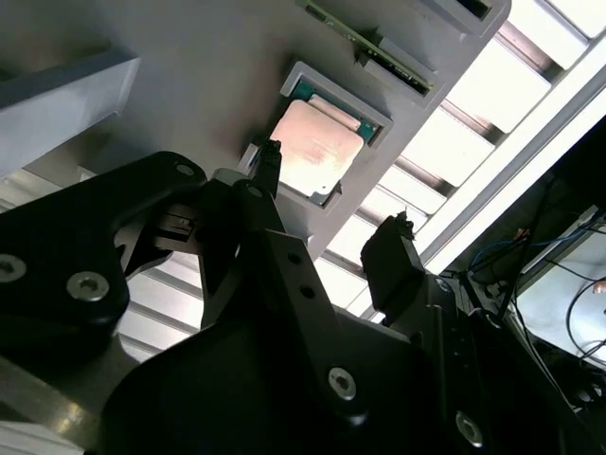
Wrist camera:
1. Can you tell if the surface at [283, 103] is closer to the camera than the surface at [328, 402]? Reply YES or NO.
NO.
2. Can you tell if the surface at [476, 222] is closer to the camera than the surface at [372, 62]? Reply YES or NO.
NO.
3. Can you tell if the surface at [376, 377] is closer to the camera than the surface at [134, 174]? Reply YES or NO.
YES.
4. Guess how far the surface at [504, 225] is from the lens. A rough figure will do.
126cm.
